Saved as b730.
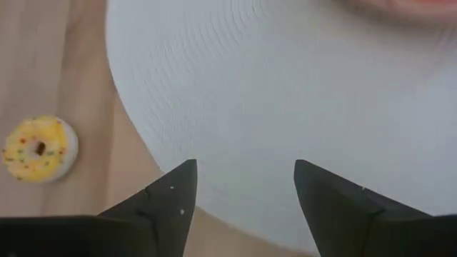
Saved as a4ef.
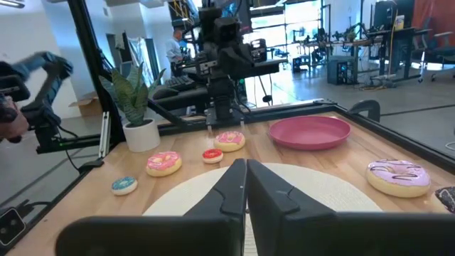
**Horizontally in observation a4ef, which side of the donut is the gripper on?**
Left

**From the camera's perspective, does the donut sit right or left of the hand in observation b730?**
Left

